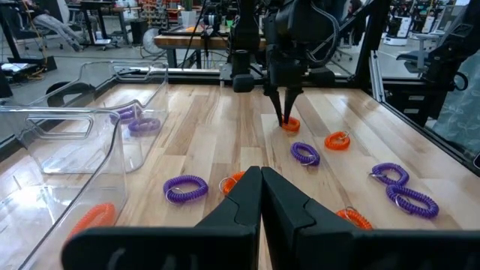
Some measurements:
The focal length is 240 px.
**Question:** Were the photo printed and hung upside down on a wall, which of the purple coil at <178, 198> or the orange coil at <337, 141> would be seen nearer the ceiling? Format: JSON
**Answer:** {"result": "the purple coil"}

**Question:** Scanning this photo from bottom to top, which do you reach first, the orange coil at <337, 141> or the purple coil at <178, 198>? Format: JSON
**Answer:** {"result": "the purple coil"}

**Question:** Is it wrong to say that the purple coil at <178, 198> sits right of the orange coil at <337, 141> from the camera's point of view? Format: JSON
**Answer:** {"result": "yes"}

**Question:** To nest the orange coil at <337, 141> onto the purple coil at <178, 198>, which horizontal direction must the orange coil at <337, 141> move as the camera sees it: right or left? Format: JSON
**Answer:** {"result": "left"}

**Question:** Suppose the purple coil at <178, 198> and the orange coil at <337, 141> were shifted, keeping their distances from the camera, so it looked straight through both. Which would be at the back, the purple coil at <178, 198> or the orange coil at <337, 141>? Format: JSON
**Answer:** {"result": "the orange coil"}

